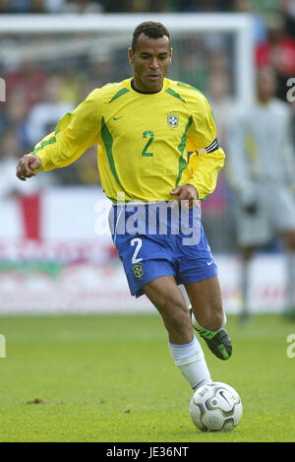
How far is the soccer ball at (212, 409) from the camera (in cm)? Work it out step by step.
Opposite edges: (189, 406), (242, 406)
Real size: about 30.0 cm
Size in pixels = 242 - 189 = 53 px
Focal length: about 980 px
Depth = focal length * real size / size in pixels = 980 * 30.0 / 53 = 554.7 cm
